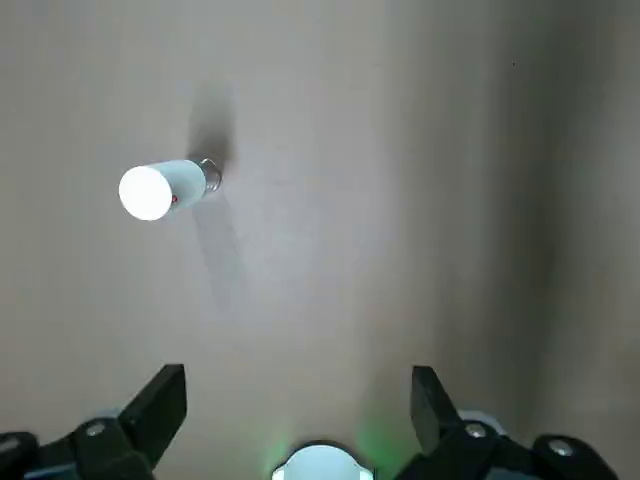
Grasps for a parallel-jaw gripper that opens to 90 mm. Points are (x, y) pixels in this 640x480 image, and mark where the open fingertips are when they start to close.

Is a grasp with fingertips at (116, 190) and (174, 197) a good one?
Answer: No

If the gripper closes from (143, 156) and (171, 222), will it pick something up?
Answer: Yes

